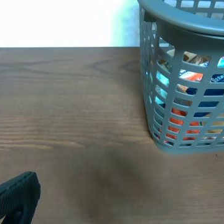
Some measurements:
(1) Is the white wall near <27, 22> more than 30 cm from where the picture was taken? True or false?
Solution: true
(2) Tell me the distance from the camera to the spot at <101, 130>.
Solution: 42.6 cm
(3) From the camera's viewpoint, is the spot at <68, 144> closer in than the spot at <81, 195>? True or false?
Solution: false
